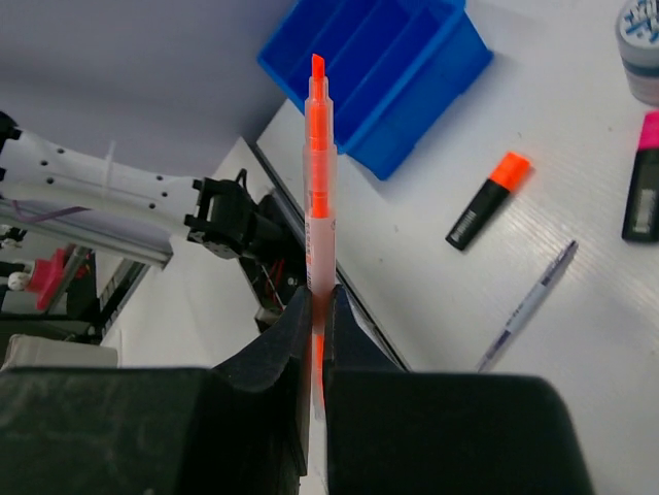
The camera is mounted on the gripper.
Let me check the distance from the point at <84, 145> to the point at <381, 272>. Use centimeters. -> 56.3 centimeters.
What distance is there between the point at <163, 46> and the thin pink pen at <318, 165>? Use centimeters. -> 66.0 centimeters.
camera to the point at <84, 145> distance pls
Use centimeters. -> 67.9 centimeters.
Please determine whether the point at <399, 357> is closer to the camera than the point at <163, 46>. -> Yes.
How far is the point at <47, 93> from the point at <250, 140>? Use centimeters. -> 33.0 centimeters.
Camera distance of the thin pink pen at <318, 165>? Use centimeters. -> 11.6 centimeters.
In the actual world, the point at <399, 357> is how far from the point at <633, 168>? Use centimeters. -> 26.5 centimeters.
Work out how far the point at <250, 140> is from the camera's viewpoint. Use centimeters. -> 79.8 centimeters.
